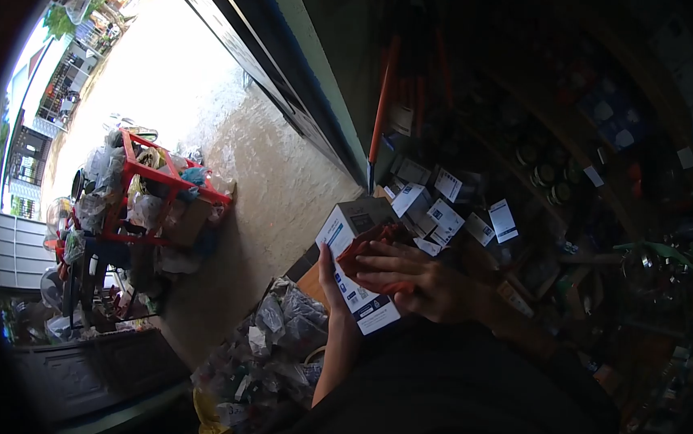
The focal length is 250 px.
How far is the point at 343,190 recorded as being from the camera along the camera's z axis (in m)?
1.504

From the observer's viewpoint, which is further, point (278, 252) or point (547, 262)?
point (278, 252)

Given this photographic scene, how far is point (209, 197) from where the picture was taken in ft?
4.716

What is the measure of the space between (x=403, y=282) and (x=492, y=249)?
101.5 cm

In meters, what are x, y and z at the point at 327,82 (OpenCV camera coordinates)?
(-0.045, -0.283, 0.471)

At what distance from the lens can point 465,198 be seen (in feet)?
3.262

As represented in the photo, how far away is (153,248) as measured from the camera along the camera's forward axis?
1.388 metres

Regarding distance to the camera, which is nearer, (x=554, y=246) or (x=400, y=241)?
(x=400, y=241)

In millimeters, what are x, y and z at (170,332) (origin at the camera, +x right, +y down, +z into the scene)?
(-1605, 1029, 1630)

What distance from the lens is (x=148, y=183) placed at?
0.992 meters

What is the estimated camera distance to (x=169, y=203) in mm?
1151

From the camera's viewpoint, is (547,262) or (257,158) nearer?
(547,262)

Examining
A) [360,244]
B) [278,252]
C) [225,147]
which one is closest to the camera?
[360,244]

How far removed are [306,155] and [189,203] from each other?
823mm

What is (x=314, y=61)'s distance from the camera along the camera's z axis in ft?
1.340

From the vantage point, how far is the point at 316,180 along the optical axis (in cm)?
157.0

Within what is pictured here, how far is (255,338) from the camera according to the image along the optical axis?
1.178 m

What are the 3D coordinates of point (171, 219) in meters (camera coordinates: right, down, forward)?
(-1.201, 0.020, 1.387)

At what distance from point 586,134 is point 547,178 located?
322 millimetres

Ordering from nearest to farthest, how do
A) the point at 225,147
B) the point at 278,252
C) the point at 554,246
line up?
1. the point at 554,246
2. the point at 278,252
3. the point at 225,147

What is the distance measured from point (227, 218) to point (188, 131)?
1.051 meters

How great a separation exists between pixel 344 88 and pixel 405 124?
0.187m

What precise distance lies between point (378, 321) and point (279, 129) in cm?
164.5
